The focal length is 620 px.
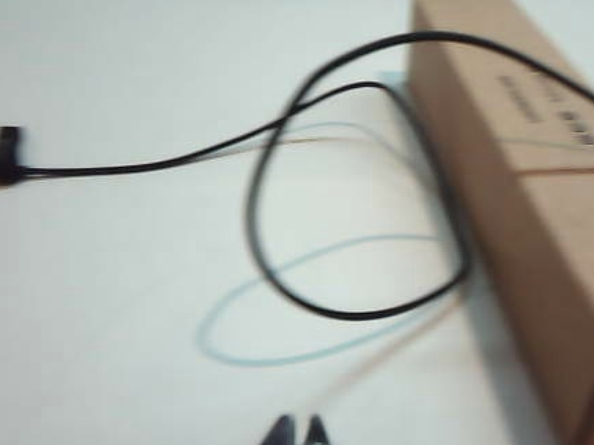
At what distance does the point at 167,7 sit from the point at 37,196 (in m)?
0.259

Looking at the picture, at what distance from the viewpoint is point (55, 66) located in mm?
451

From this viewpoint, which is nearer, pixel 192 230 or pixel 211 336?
pixel 211 336

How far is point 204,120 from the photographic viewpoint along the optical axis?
39.9cm

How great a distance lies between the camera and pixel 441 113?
1.149 feet

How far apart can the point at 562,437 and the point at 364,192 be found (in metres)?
0.165

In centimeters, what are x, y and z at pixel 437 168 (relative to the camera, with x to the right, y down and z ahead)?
(8.2, -3.1, 35.7)

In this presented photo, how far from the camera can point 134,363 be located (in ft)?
0.854

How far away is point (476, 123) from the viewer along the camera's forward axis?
28.9cm

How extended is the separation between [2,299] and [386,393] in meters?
0.169

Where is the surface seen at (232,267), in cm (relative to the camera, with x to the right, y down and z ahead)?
(-3.0, 2.1, 30.0)

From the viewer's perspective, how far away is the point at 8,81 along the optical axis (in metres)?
0.434

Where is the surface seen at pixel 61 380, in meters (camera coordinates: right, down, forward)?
(-0.089, 0.060, 0.255)

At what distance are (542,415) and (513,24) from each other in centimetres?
23.1

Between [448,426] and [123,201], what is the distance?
0.654ft

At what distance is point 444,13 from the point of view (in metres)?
0.371

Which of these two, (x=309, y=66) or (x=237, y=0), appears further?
(x=237, y=0)

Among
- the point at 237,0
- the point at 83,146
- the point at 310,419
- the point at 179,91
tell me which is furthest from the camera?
the point at 237,0

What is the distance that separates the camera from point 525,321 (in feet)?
0.810

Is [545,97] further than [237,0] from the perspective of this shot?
No

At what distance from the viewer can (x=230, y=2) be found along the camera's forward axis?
551 millimetres

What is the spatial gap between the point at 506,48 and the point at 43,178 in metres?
0.259

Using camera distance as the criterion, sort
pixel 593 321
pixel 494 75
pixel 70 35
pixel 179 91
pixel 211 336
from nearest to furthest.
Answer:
1. pixel 593 321
2. pixel 211 336
3. pixel 494 75
4. pixel 179 91
5. pixel 70 35
